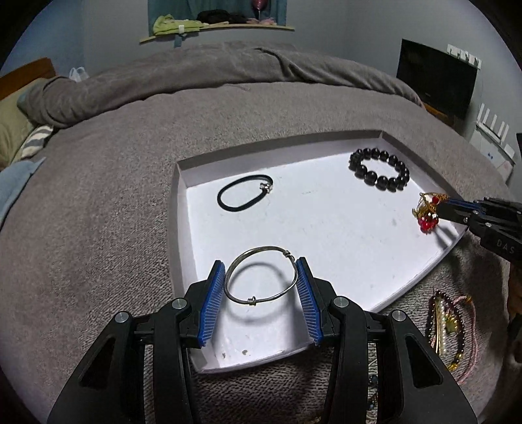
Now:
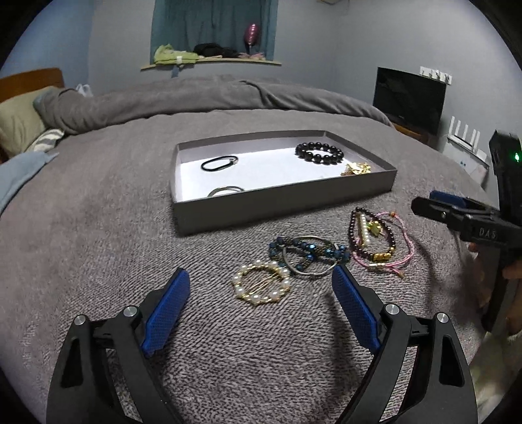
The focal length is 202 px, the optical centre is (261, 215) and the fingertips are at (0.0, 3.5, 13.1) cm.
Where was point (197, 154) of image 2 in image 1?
[209, 172]
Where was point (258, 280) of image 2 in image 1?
out of view
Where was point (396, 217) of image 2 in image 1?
[471, 304]
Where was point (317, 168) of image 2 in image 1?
[383, 198]
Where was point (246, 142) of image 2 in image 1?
[279, 150]
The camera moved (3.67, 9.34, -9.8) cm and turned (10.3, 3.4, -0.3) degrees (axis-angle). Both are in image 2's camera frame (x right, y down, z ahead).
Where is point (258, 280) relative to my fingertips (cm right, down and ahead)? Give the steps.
Match in image 1: out of view, so can't triangulate
Depth ~ 13.6 cm
Right of the camera = (x - centre x) * depth / focal length = (258 - 261) * 13.6 / 202 = -0.2 cm
Down from the camera = (y - centre y) * depth / focal length = (280 - 215) * 13.6 / 202 = 4.4 cm
Offset = (right, down, depth) - fingertips = (-0.2, 4.4, 13.6) - (0.0, 3.5, 13.1) = (-0.2, 0.9, 0.5) cm
Would the fingertips close on that exact spot? maybe
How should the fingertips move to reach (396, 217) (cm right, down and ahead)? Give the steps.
Match in image 1: (471, 304)
Lens distortion: too large to triangulate
Depth ~ 18.9 cm
Right of the camera ~ 15.2 cm
Down from the camera ~ 0.2 cm
Offset = (right, down, depth) - fingertips = (15.2, 0.2, 18.9) - (0.0, 3.5, 13.1) = (15.2, -3.3, 5.8) cm
Would the fingertips close on that exact spot? no
